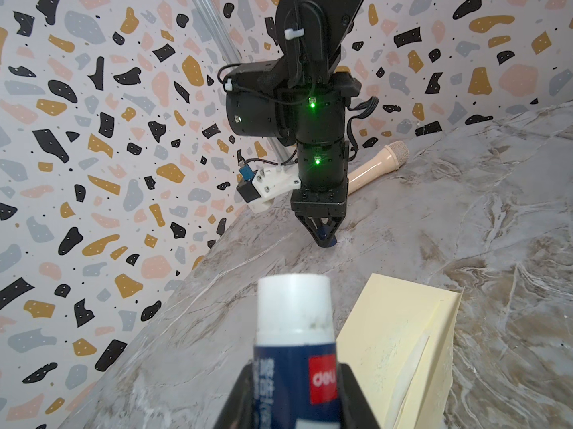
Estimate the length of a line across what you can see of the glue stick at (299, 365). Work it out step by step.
Physical size ≈ 2.2 cm
Opposite edges: (253, 366), (336, 365)
Size in the image = √((336 − 253)² + (366 − 365)²) = 83 px
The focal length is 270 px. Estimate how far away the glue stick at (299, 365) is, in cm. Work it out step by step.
Distance from the camera = focal length × physical size ÷ size in the image = 270 × 2.2 ÷ 83 = 7.2 cm
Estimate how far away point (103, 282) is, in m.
0.533
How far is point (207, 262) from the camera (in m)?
0.633
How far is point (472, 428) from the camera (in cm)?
21.5
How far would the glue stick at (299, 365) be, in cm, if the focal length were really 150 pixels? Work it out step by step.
Distance from the camera = focal length × physical size ÷ size in the image = 150 × 2.2 ÷ 83 = 4.0 cm
